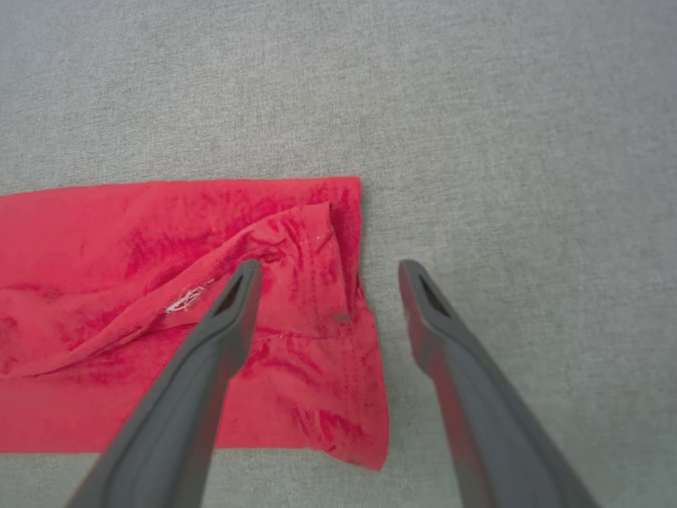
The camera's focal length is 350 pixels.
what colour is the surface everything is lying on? it's grey.
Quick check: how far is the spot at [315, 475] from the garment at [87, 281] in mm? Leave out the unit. 153
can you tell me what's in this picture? a piece of red velvety fabric, partly folded over itself, lies on a grey textured surface, with two dark gripper fingers reaching in from the bottom.
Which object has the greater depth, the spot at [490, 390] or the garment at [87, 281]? garment at [87, 281]
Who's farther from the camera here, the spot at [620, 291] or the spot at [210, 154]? spot at [210, 154]
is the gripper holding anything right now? no, its fingers are open with nothing gripped between them.
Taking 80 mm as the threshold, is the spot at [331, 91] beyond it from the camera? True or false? True
